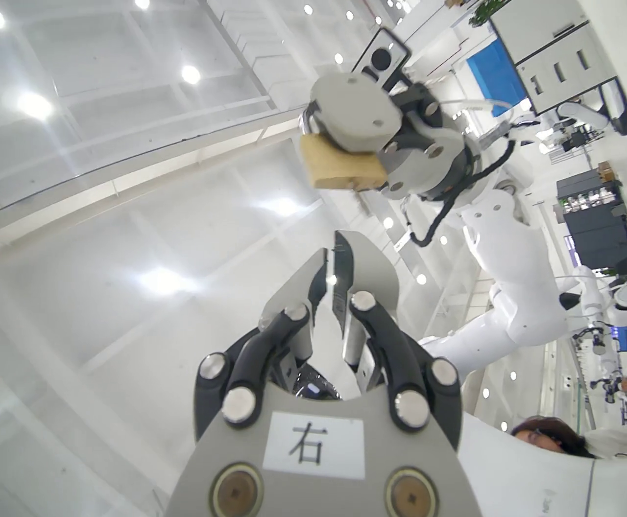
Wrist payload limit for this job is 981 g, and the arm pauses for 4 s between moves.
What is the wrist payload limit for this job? 981 g
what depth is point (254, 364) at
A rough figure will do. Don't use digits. Seven centimetres
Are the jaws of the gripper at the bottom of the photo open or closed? The gripper's jaws are nearly closed, with just a narrow gap between the tips.
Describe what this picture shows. A grey and black gripper points up towards a bright white ceiling with lights, with another robot arm holding a yellowish block, and cabinets and part of a person's head at the right side.
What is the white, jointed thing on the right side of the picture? A robot arm
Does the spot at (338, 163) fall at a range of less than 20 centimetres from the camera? Yes
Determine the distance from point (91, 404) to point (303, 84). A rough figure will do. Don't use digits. Five hundred fourteen centimetres
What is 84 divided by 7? 12
